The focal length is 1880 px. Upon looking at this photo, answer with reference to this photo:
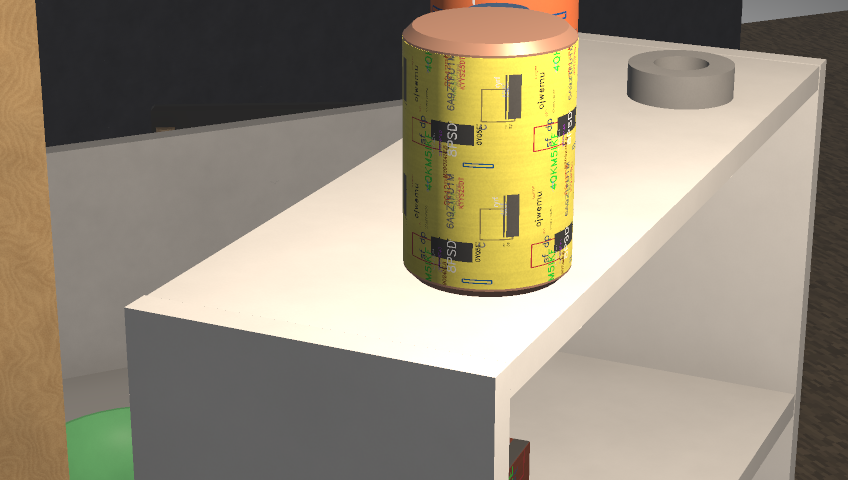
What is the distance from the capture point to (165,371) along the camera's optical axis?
0.783 meters

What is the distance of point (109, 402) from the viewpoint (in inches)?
69.83

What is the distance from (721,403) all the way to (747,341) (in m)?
0.047

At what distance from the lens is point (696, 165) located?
96.5 centimetres

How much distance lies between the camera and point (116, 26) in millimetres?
4220

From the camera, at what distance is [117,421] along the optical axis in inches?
64.29

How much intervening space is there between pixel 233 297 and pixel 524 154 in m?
0.138

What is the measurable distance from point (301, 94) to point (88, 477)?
3166 millimetres

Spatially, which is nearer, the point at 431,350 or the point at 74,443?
the point at 431,350

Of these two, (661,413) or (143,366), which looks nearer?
(143,366)

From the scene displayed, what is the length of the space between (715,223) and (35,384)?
0.471 meters

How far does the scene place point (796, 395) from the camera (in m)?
1.232

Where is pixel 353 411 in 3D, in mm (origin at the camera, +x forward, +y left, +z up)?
(749, 28, -68)

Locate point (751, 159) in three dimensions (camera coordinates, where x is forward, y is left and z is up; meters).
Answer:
(1.191, -0.208, 0.051)

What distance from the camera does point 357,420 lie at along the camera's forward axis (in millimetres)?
749

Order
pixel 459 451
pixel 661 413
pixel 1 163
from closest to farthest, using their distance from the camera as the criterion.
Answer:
pixel 459 451 → pixel 1 163 → pixel 661 413

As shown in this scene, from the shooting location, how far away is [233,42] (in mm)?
4500
